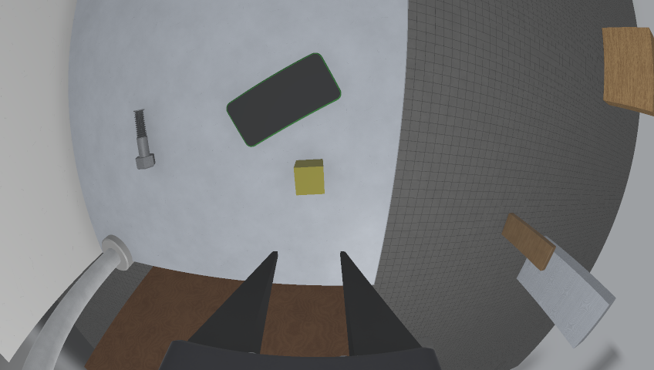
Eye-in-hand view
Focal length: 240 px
Could you tell me how far apart the phone at 283,99 and the block at 309,176 really are?
A) 5.7 centimetres
B) 11.0 centimetres
Answer: B
Could you tell me how far apart the bolt at 143,143 and the surface at 329,272 really are?
A) 80.3 centimetres
B) 38.9 centimetres
C) 165.9 centimetres
Answer: B
Could you tell me how far apart the surface at 322,197 and the surface at 547,139 really are?
A) 188.7 centimetres
B) 747.6 centimetres
C) 375.6 centimetres
Answer: A
Could you tell me how far apart the surface at 480,242 and the surface at 585,183 really are?
A) 52.7 centimetres
B) 75.0 centimetres
C) 106.7 centimetres
D) 151.8 centimetres
Answer: D
Could you tell me how far apart the surface at 539,263 and the surface at 197,275 really are?
A) 181.7 centimetres
B) 370.2 centimetres
Answer: A
How far back from the lens is the bolt at 143,143?
A) 29.5 centimetres
B) 62.4 centimetres
C) 131.8 centimetres
Answer: A
Of the surface at 585,183 and the phone at 283,99, which one is farther from the camera?
A) the surface at 585,183
B) the phone at 283,99
Answer: A
Compared to the block at 309,176, how much farther from the lens is the surface at 329,272?
A) 21.9 centimetres
B) 10.6 centimetres
C) 93.8 centimetres
D) 45.3 centimetres
Answer: B
